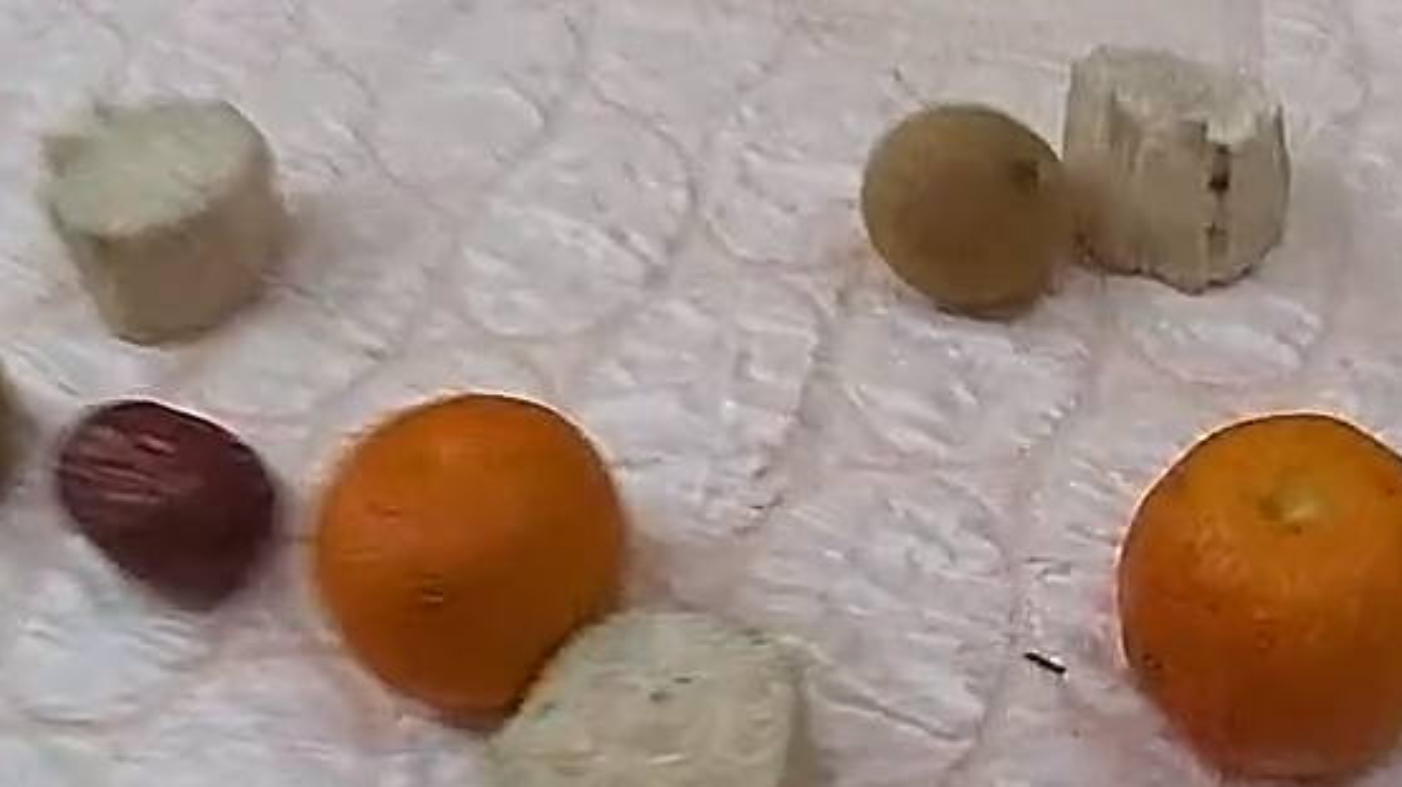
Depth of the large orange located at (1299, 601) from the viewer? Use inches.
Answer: 5.1 in
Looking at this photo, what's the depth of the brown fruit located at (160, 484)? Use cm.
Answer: 16.8 cm
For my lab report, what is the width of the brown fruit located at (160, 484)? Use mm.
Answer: 19 mm
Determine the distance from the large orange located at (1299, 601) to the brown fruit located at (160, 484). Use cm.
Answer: 11.9 cm
